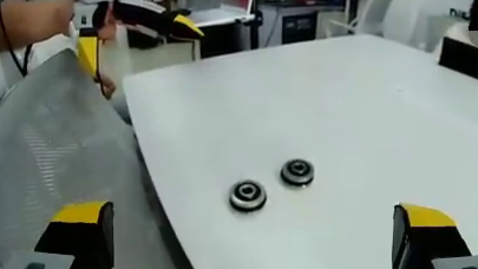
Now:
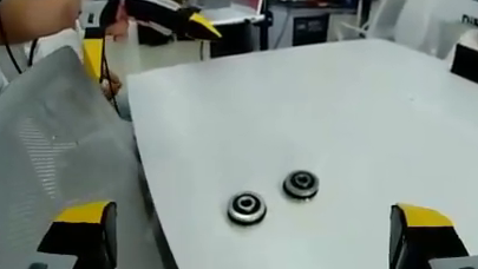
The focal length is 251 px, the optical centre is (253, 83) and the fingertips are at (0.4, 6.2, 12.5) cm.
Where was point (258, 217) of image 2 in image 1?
[258, 203]
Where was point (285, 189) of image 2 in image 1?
[282, 176]
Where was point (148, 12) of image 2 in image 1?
[135, 16]
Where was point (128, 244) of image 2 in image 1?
[129, 243]
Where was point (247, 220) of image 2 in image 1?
[248, 206]
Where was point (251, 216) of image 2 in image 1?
[252, 203]
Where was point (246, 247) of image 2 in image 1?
[247, 234]
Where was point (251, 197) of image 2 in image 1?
[252, 185]
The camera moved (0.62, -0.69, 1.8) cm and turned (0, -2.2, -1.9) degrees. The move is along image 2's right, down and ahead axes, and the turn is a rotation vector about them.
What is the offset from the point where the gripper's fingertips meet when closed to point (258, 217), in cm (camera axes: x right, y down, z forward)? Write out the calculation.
Match in image 1: (258, 203)
Lens distortion: too large to triangulate
Depth by eye ~ 23.8 cm
Right of the camera ~ 0.5 cm
Down from the camera ~ 14.1 cm
From the fingertips = (right, down, depth) - fingertips = (0.5, 14.1, 23.8) - (0.4, 6.2, 12.5) = (0.1, 7.9, 11.3) cm
Between the fingers? no
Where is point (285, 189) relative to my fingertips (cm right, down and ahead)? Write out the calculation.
Match in image 1: (282, 176)
Lens distortion: too large to triangulate
Depth by eye ~ 28.5 cm
Right of the camera ~ 3.8 cm
Down from the camera ~ 12.9 cm
From the fingertips = (right, down, depth) - fingertips = (3.8, 12.9, 28.5) - (0.4, 6.2, 12.5) = (3.4, 6.7, 16.0) cm
Between the fingers? no
